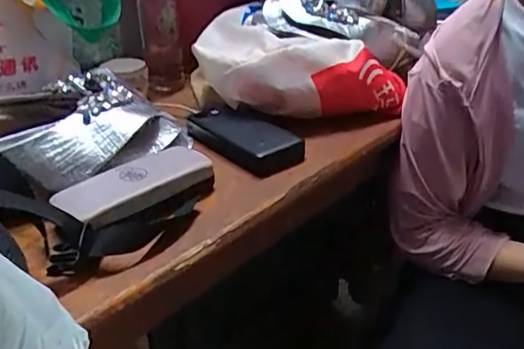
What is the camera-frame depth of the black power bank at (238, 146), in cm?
65.5
